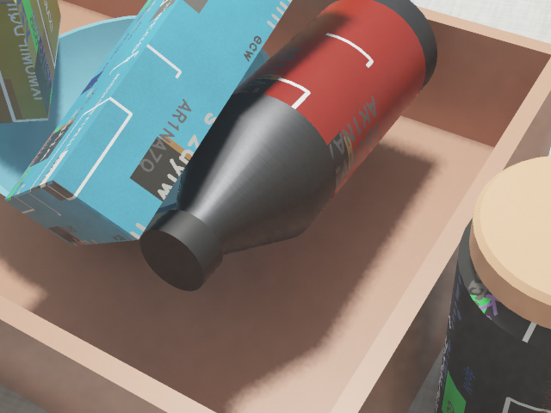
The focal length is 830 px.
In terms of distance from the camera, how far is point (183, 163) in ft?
1.019

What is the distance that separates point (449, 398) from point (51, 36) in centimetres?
29.0

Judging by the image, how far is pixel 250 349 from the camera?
1.270ft

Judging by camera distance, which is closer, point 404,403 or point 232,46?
point 232,46

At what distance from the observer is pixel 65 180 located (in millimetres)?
290

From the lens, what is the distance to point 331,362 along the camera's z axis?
1.245ft

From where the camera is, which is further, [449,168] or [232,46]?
[449,168]

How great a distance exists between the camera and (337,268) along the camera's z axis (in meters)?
0.416

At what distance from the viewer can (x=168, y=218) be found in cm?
31.5

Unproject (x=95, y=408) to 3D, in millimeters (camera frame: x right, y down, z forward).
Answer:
(-71, 80, 331)

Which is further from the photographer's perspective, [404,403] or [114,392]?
[404,403]

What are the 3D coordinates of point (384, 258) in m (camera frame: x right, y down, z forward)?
(0.055, 0.026, 0.418)

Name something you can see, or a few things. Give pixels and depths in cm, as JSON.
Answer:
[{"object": "box", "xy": [11, 54], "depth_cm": 40.0}, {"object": "bottle", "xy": [293, 136], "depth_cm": 33.0}]

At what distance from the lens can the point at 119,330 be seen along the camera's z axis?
0.400 m

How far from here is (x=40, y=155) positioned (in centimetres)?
36.3

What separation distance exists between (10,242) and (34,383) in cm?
11.1

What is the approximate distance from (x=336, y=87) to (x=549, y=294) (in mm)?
149

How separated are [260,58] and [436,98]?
0.335ft
